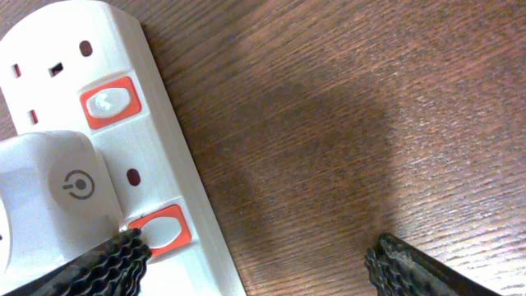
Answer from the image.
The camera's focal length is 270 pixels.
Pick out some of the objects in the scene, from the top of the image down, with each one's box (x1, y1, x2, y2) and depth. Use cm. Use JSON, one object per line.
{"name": "white power strip", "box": [0, 1, 245, 295], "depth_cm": 10.6}
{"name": "white power plug", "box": [0, 131, 122, 290], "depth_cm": 7.5}

